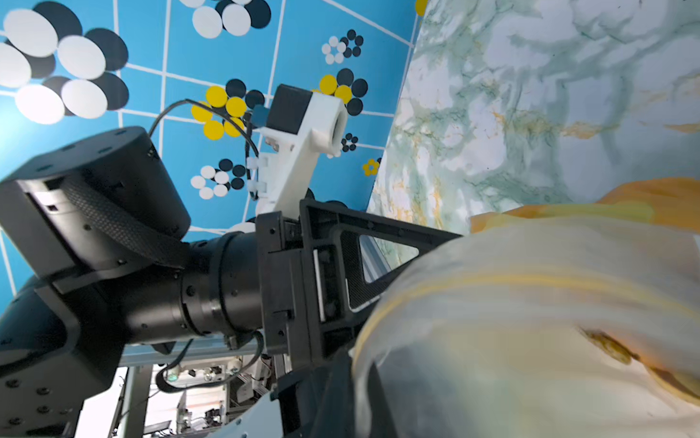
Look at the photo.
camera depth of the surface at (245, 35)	400 mm
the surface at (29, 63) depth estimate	350 mm
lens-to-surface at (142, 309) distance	196 mm
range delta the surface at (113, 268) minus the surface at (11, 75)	-179 mm
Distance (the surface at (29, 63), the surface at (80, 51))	56 mm
